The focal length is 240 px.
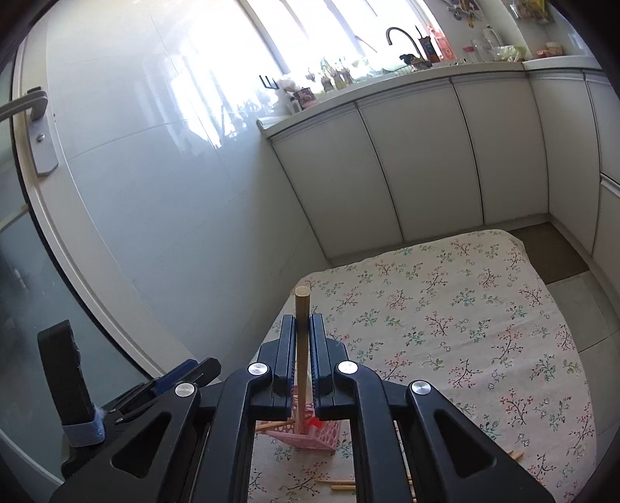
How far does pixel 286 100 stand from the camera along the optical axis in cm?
119.7

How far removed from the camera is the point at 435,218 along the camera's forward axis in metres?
0.902

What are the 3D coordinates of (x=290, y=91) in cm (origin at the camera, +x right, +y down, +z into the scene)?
(-7.4, -105.9, 121.0)

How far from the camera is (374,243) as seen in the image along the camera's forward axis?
3.512 feet

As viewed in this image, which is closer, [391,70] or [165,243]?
[165,243]

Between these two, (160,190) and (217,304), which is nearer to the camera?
(160,190)

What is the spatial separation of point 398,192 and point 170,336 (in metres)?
0.925

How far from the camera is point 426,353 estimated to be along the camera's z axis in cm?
32.7

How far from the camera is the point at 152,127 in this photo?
0.449m

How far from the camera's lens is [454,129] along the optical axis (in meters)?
0.662

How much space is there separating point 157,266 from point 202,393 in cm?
47.0

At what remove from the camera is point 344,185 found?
95.8 cm

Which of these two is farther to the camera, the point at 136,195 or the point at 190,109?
the point at 190,109

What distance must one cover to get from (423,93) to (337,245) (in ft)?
2.612

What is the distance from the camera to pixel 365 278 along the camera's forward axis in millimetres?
556

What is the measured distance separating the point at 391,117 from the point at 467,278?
2.176ft

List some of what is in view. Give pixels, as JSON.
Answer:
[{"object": "long round wooden stick", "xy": [301, 310]}]

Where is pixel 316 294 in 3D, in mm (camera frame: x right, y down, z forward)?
(34, 83, 591)
